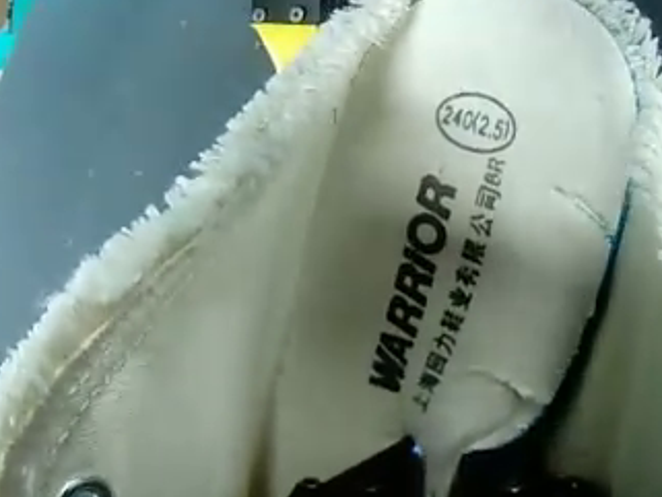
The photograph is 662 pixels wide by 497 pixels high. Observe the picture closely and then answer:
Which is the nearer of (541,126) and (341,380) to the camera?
(541,126)

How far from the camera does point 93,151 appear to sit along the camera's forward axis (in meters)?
0.189

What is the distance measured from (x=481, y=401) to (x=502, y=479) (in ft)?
0.058

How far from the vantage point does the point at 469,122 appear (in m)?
0.079

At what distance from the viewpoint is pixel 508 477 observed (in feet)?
0.246

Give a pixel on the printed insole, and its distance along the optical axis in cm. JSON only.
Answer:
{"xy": [489, 256], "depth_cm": 8.1}

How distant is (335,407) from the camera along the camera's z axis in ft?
0.314

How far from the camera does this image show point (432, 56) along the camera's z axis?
81 mm

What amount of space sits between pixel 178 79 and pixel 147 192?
4.7 cm

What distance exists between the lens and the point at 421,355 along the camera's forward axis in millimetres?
88

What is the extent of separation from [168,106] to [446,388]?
150mm

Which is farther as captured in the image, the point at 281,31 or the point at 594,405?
the point at 281,31

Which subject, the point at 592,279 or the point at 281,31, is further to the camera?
the point at 281,31

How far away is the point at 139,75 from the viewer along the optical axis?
0.178 m

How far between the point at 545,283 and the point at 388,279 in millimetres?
32

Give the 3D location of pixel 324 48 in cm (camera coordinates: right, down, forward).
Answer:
(-0.3, -3.5, 7.2)

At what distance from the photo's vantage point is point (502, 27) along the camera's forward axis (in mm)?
75

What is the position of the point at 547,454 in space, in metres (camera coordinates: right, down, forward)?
(0.046, 0.046, 0.080)
